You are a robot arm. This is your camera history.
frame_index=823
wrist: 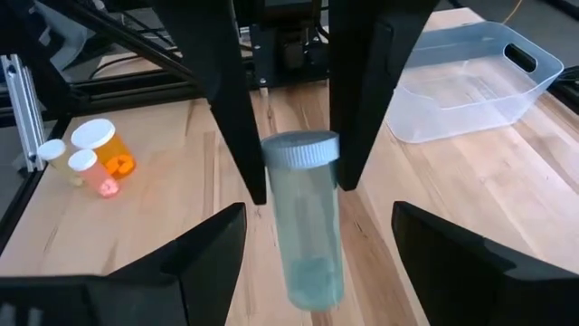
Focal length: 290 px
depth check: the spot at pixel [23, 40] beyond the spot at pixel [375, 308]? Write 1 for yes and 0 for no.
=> 1
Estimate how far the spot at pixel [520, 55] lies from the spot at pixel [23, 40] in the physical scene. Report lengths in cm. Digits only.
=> 65.7
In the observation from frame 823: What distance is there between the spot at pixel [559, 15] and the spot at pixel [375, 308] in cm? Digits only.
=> 314.1
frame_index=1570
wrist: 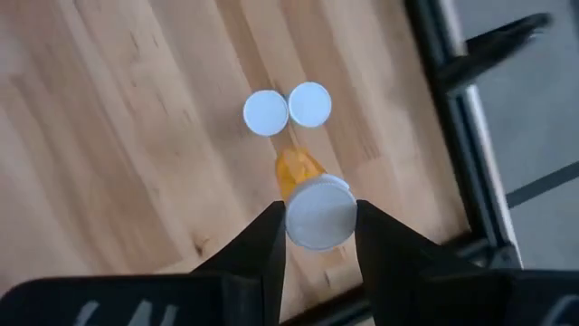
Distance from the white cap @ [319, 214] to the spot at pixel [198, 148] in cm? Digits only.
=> 15.5
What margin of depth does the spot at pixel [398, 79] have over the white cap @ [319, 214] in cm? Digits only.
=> 15.0
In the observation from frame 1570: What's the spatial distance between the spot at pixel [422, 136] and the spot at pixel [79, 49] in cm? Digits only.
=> 27.8
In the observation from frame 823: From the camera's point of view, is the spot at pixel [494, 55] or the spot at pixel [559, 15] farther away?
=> spot at pixel [559, 15]
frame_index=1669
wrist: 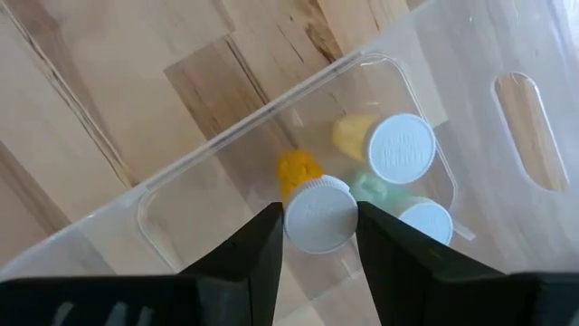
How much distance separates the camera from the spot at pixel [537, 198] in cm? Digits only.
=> 20.4
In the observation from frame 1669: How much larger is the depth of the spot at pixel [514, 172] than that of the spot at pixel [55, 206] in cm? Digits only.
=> 3.8
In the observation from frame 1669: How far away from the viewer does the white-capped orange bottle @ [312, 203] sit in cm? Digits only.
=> 10.0
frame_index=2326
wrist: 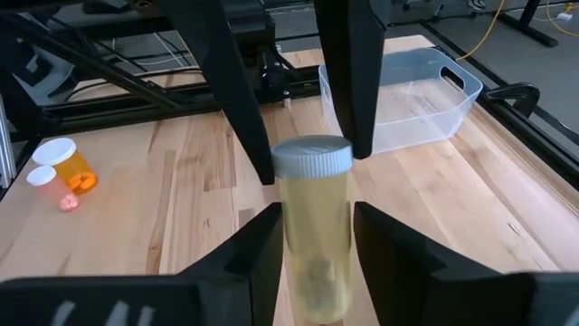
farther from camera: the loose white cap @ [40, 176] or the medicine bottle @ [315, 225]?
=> loose white cap
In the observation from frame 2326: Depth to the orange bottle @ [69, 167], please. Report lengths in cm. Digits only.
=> 36.1
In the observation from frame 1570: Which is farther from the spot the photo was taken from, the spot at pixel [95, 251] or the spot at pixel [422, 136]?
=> spot at pixel [422, 136]
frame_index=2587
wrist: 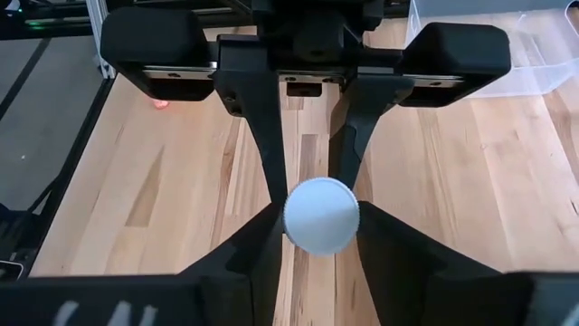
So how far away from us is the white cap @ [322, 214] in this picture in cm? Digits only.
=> 9.6
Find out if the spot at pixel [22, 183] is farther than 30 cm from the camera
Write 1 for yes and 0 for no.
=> 1
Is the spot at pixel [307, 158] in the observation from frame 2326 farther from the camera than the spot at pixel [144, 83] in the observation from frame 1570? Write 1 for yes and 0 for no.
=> 0
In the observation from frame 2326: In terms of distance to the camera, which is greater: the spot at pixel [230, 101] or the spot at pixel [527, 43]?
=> spot at pixel [527, 43]
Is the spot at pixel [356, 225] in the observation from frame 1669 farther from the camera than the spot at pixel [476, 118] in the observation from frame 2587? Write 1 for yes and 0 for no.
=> 0
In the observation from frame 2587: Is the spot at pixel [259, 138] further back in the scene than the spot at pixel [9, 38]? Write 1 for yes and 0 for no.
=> 0
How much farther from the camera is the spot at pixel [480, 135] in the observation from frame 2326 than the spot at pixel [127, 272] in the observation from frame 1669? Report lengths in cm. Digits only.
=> 25.2
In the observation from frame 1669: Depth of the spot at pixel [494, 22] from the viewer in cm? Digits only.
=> 17.0
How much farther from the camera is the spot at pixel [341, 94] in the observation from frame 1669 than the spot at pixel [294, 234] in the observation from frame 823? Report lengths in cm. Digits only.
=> 6.5
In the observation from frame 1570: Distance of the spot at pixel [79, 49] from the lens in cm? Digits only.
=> 20.4
